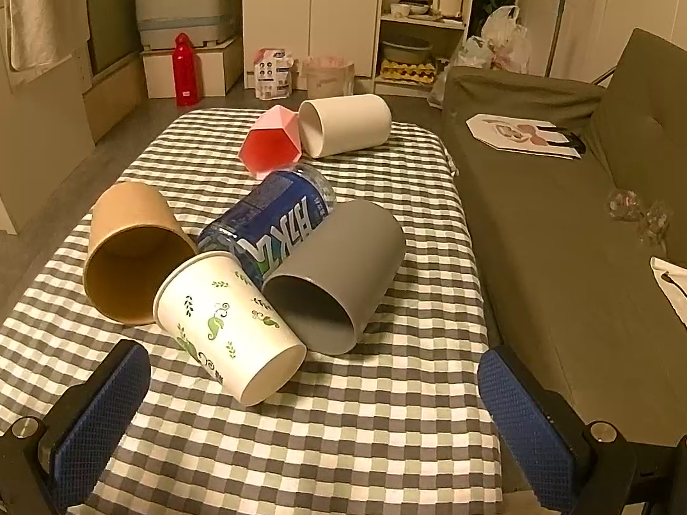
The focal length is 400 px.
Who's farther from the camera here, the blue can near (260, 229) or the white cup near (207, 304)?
The blue can is farther.
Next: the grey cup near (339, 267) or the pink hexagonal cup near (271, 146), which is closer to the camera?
The grey cup is nearer.
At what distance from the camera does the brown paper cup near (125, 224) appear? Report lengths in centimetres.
I'd estimate 23.9 cm.
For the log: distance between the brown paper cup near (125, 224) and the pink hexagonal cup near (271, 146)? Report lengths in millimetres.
About 223 mm, straight-line.
